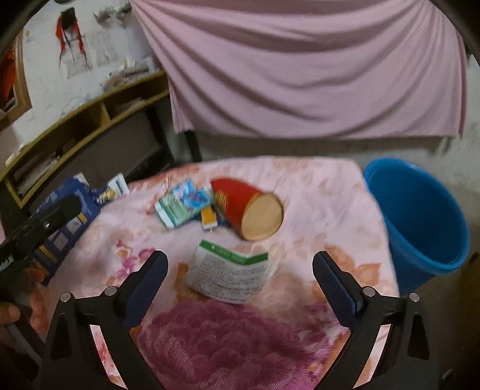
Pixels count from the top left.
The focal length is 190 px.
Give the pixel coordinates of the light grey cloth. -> I can't tell, because I don't see any light grey cloth.
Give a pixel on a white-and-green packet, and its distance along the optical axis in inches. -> (231, 274), 5.6 inches
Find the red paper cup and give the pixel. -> (246, 210)
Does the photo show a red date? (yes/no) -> No
